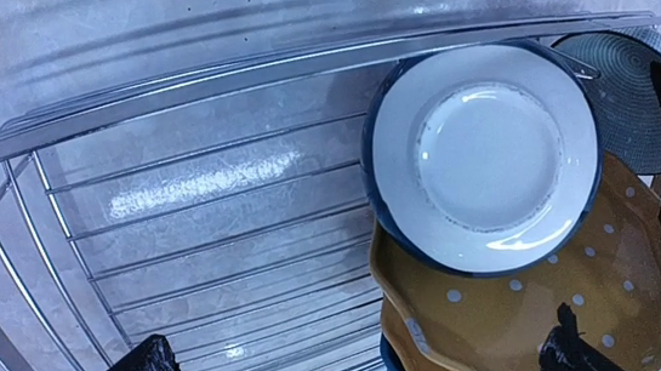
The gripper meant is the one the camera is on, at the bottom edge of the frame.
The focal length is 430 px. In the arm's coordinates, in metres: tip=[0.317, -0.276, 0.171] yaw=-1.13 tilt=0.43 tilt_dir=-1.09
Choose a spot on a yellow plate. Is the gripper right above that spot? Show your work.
Yellow plate: at (480, 327)
Where the gripper would land: (227, 128)
Gap right in the image ~ 0.073 m
Gap up in the image ~ -0.060 m
Image right, in the arm's axes = (cos(yaw), sin(yaw)) = (cos(-1.13), sin(-1.13)) = (0.427, -0.904)
Image up, in the arm's axes = (-sin(yaw), cos(yaw)) = (0.904, 0.427)
Move = gap right * image right + gap up * image up = 0.073 * (0.427, -0.904) + (-0.060) * (0.904, 0.427) = (-0.023, -0.092) m
Target = tip + move = (0.317, -0.276) + (-0.023, -0.092) = (0.294, -0.368) m
Length of the move = sqrt((-0.023)**2 + (-0.092)**2) = 0.095 m
Lined up (within 0.02 m)? 0.095 >= 0.02, so no
